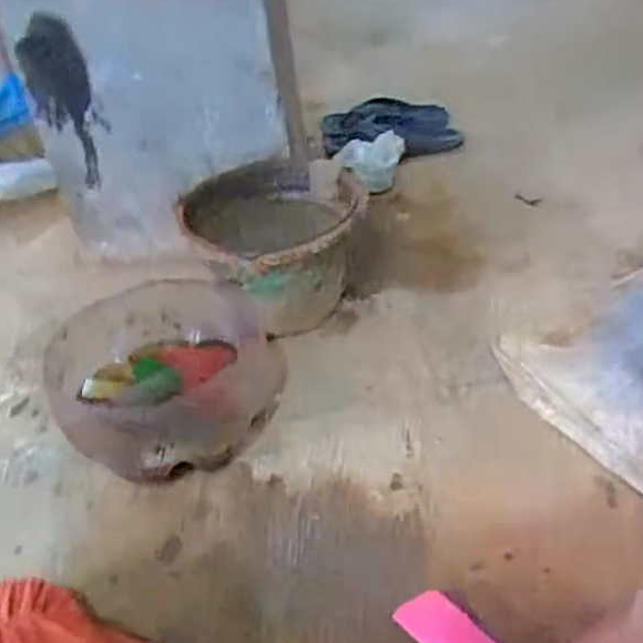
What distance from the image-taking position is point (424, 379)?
35.31 inches

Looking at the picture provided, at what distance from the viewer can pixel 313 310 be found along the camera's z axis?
1.006m

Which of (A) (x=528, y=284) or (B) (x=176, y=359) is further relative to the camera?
(A) (x=528, y=284)

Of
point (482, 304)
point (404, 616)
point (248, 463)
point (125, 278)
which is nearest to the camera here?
point (404, 616)

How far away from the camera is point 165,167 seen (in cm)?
114.6

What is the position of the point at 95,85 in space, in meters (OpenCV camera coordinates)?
(-0.313, -0.327, 1.039)

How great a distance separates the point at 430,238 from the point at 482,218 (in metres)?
0.085

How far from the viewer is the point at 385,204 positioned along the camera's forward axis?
122.4 cm

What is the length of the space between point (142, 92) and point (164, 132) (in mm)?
64

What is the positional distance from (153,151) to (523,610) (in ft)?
2.602

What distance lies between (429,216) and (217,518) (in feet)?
1.942

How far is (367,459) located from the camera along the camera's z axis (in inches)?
31.67

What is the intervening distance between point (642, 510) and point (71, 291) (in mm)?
817

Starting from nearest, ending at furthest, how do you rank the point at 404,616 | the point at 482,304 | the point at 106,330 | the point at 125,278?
the point at 404,616, the point at 106,330, the point at 482,304, the point at 125,278

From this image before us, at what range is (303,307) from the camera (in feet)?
3.259

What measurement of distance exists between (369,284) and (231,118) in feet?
1.043

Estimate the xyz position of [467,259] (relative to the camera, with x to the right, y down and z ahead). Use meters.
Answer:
(0.212, -0.089, 1.101)

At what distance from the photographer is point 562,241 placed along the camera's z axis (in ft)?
3.617

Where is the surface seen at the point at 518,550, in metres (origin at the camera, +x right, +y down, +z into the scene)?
(0.183, 0.213, 0.704)

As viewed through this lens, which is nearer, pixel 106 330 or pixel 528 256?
pixel 106 330

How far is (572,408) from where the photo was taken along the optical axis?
83.5cm

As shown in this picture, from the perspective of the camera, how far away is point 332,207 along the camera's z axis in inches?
41.76

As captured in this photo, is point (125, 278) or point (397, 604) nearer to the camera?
point (397, 604)
